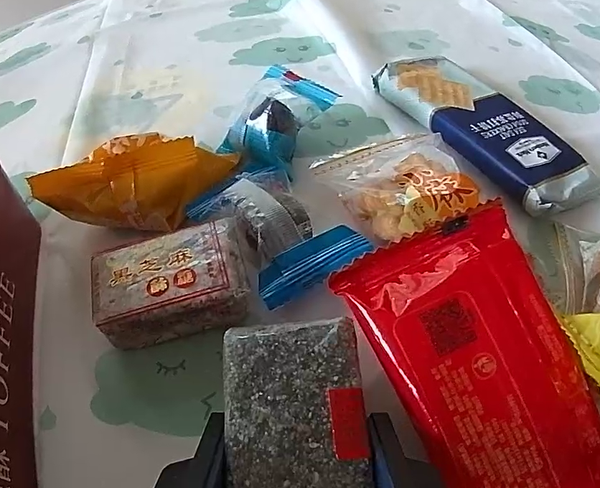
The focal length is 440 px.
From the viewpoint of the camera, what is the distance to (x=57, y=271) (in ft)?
0.54

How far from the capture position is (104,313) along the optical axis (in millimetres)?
125

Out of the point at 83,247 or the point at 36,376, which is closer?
the point at 36,376

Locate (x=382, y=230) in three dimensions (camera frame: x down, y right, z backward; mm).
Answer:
(-5, 29, -155)

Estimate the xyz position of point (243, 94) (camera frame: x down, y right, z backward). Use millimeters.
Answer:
(-85, -31, -238)

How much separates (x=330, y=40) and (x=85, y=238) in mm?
199

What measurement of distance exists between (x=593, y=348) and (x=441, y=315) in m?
0.05

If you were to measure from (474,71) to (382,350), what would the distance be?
22.1 cm

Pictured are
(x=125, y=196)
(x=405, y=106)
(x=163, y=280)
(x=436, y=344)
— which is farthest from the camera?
(x=405, y=106)

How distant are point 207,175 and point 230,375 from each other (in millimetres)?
88

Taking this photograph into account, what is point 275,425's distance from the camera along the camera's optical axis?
99 millimetres

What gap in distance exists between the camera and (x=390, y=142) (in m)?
0.18

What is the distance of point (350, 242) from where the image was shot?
151 millimetres

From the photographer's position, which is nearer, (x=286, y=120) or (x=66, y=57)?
(x=286, y=120)

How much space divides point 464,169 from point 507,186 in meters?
0.03

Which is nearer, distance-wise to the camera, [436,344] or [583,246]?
[436,344]

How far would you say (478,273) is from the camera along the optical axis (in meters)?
0.12

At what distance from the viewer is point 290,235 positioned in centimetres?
14.8

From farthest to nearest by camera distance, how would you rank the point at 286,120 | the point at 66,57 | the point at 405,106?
the point at 66,57
the point at 405,106
the point at 286,120

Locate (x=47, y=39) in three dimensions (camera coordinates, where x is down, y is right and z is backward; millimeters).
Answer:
(-212, -242, -350)

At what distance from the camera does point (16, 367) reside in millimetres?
126

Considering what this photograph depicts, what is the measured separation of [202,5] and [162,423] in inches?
13.78

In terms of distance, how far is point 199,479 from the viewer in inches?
3.24
